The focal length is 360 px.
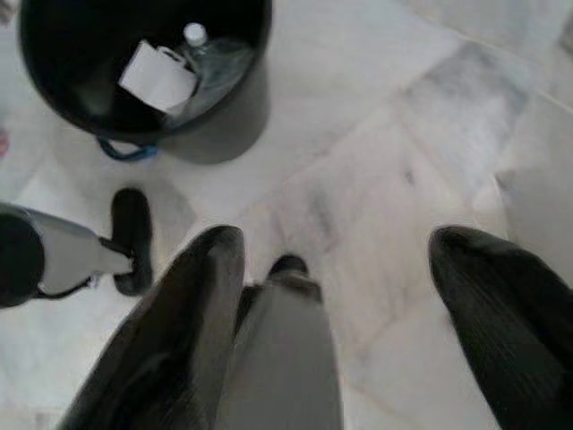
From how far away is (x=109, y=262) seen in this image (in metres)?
0.532

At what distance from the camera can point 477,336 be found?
7.8cm

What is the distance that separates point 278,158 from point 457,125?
1.070ft

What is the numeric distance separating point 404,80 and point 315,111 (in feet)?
0.551

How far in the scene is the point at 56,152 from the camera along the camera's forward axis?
27.63 inches

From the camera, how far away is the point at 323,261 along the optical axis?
0.659 m

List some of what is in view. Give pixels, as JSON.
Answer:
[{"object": "clear bottle", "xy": [207, 53]}]

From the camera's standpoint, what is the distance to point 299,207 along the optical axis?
65.5 centimetres

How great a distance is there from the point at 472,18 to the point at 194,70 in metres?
0.493

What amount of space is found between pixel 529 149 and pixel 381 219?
290 mm

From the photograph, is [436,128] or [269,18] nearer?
[269,18]

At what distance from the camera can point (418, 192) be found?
65.2cm

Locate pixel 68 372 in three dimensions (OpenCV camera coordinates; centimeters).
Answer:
(-40.0, 30.0, 68.8)

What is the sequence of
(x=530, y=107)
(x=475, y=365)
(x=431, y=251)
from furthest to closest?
(x=530, y=107) → (x=431, y=251) → (x=475, y=365)

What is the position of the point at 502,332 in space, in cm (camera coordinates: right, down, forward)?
(4.2, 2.3, 6.9)

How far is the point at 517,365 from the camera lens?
66mm

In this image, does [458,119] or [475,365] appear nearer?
[475,365]

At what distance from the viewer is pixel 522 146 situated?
64.5cm
